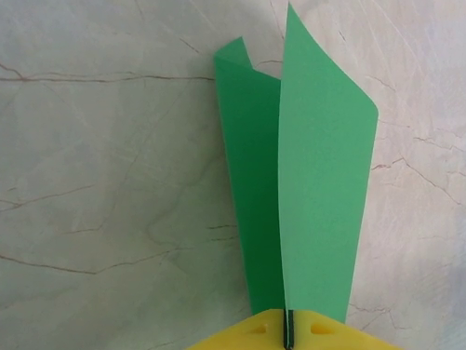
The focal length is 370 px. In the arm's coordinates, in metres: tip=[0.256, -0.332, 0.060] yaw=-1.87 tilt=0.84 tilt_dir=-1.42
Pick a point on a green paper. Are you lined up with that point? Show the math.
Green paper: pixel (327, 117)
Going straight down, the gripper lands at: (200, 287)
Gap right in the image ≈ 0.057 m
Gap up in the image ≈ 0.058 m
Image right, in the arm's axes = (cos(yaw), sin(yaw)) = (cos(-1.87), sin(-1.87)) = (-0.295, -0.956)
Image up, in the arm's axes = (-sin(yaw), cos(yaw)) = (0.956, -0.295)
Move = gap right × image right + gap up × image up = 0.057 × (-0.295, -0.956) + 0.058 × (0.956, -0.295) = (0.039, -0.072) m
Goal = tip + move = (0.256, -0.332) + (0.039, -0.072) = (0.295, -0.404) m
Length of the move = √(0.039² + (-0.072)²) = 0.082 m
Lined up (within 0.02 m)? 0.082 ≥ 0.02, so no
